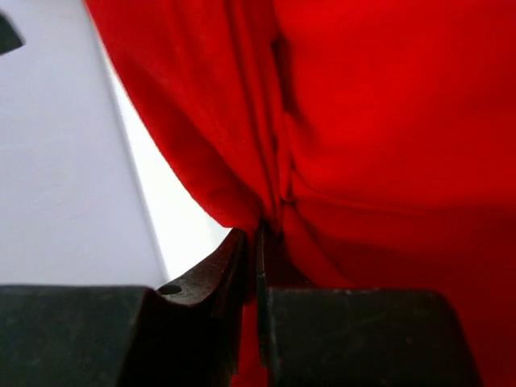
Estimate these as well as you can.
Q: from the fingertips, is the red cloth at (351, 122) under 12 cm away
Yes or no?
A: yes
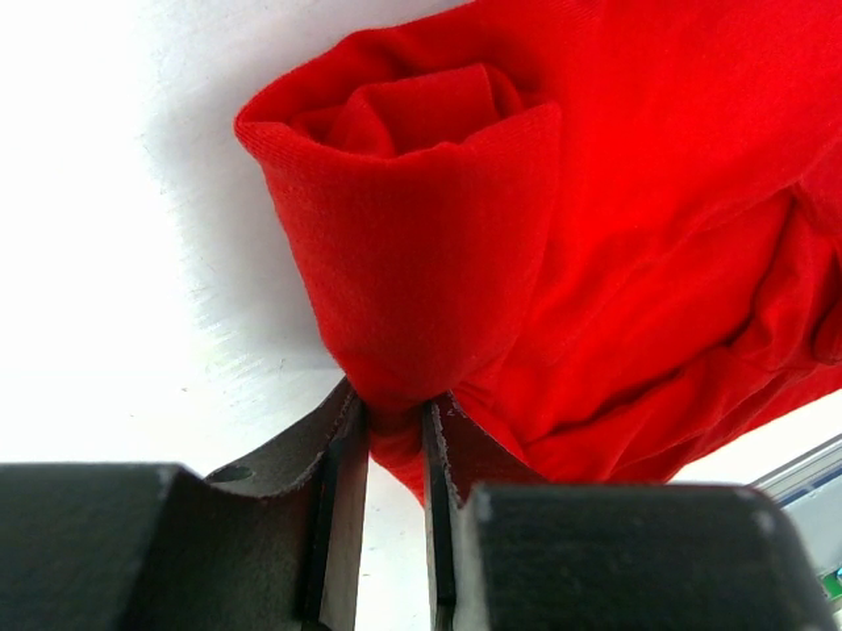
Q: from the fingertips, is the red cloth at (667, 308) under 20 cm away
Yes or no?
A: yes
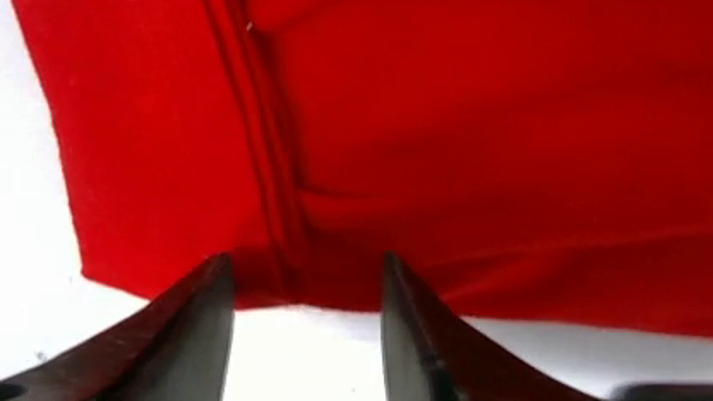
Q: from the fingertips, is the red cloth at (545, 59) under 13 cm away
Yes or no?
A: yes
